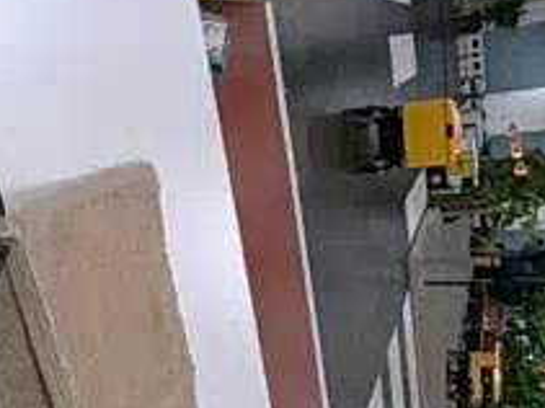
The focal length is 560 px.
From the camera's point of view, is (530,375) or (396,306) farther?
(530,375)

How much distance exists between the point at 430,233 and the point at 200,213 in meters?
7.851

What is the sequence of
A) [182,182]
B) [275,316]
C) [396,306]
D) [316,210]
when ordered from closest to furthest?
[182,182]
[275,316]
[316,210]
[396,306]

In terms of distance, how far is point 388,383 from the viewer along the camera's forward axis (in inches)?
211.34

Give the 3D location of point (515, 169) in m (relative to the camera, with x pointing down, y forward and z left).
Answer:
(-0.508, 8.960, -3.571)

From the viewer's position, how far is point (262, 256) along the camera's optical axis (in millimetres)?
2780

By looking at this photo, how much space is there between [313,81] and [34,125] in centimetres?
350.5

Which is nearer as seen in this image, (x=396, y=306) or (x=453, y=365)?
(x=396, y=306)

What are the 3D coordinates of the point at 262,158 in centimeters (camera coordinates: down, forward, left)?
(-22.6, 285.4, 6.2)

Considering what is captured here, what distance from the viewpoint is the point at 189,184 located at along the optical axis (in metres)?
0.558

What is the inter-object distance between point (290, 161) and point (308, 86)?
2.124 ft

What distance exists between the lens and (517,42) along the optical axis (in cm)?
1408.7

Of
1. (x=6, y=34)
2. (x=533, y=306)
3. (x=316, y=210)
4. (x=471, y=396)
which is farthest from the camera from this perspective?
(x=533, y=306)

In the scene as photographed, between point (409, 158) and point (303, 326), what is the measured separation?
6.832 ft

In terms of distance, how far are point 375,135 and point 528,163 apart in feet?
16.679

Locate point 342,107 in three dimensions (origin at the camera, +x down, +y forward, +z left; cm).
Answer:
(-73.2, 440.6, -50.9)

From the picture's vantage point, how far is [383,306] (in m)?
5.365

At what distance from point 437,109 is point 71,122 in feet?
14.794

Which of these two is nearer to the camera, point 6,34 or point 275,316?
point 6,34

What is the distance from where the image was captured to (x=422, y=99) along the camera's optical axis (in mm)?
8424

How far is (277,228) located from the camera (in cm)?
300.3

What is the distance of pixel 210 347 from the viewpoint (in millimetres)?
571

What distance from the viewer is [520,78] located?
14.233m
